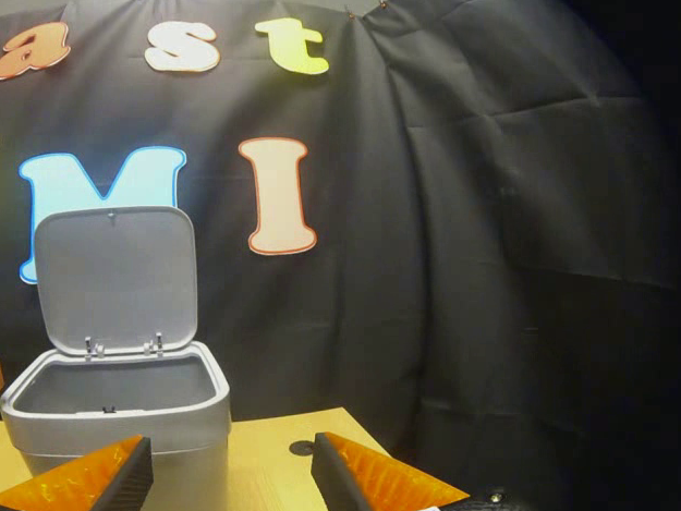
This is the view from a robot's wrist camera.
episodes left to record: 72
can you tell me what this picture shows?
a gripper with two orange fingers faces a grey lidded bin on a light wooden table, with a black backdrop and colourful letters behind it.
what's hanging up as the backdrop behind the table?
it's a dark, wrinkled sheet of fabric or similar material with big colourful letters on it.
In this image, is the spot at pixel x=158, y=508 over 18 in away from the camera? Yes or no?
No
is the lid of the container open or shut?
the lid is open, standing upright at the back.
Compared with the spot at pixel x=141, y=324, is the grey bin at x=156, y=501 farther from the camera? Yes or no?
No
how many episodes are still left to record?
72 episodes
